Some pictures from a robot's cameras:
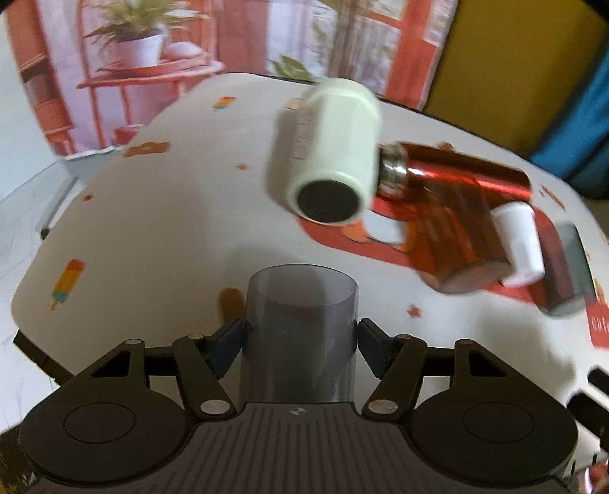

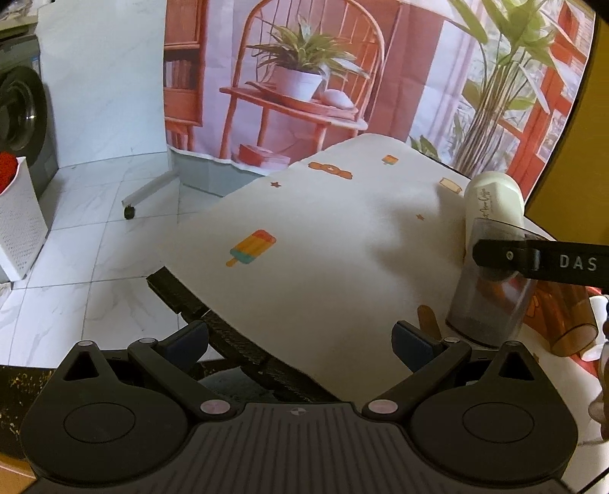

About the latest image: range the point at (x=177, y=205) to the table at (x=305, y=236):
36.2 in.
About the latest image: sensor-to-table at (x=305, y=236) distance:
10.5 in.
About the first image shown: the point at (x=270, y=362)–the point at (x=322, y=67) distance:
25.5 in.
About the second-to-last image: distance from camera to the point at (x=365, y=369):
7.2 in.
